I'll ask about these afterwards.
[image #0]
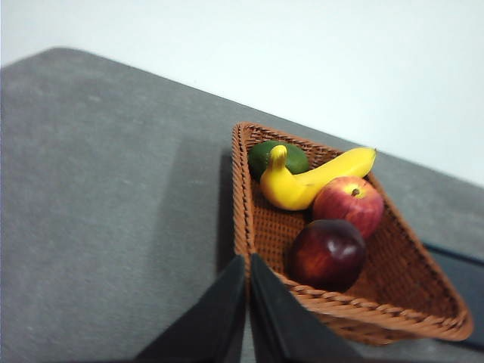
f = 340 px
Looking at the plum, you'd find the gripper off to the left in this shot.
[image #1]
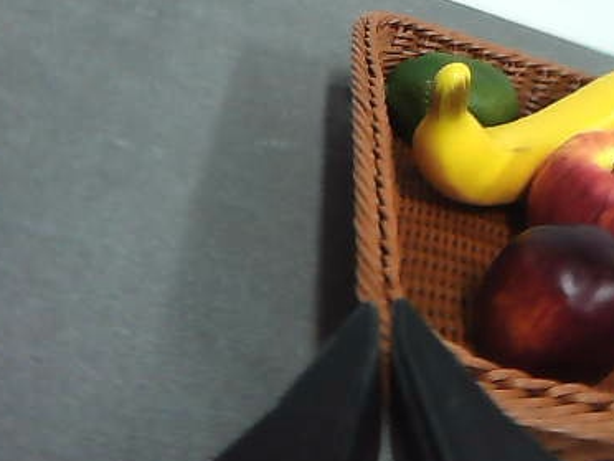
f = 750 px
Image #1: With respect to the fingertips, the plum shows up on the right side of the frame.
